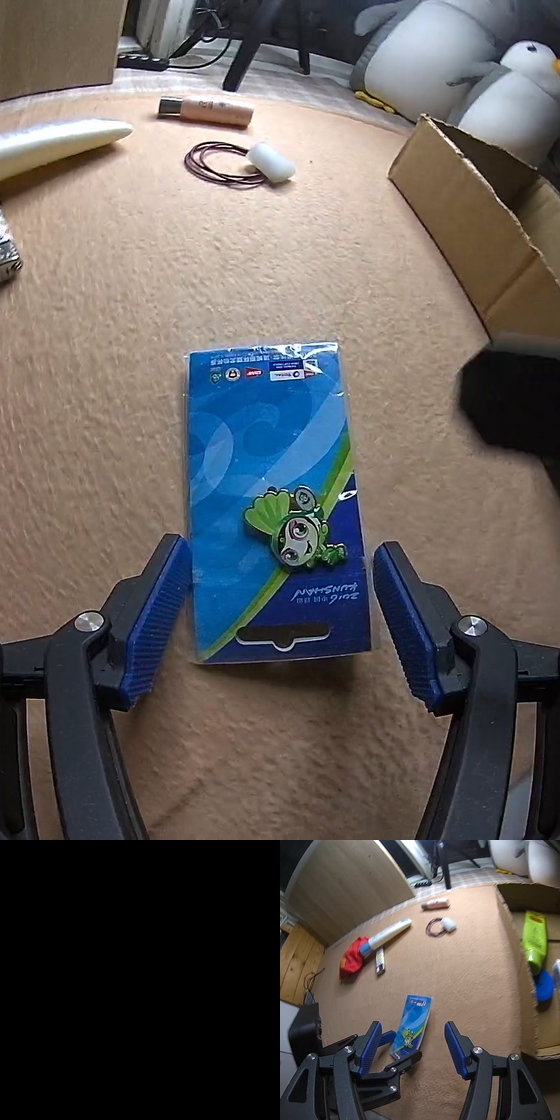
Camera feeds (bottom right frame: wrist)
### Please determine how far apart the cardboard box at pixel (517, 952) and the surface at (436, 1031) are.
~6.3 inches

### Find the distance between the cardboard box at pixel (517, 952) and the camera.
~5.4 inches

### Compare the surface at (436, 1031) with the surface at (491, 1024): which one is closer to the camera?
the surface at (491, 1024)

